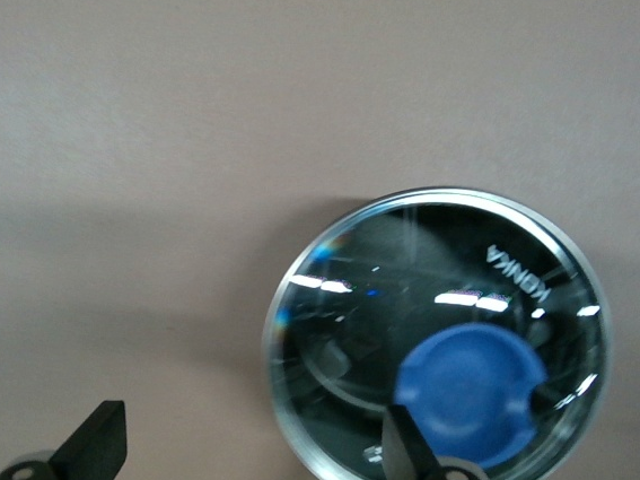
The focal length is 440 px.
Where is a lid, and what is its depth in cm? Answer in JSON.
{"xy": [413, 293], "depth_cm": 22.4}
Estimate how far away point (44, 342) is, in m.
0.33
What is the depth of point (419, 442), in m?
0.12
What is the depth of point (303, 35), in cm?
28.4
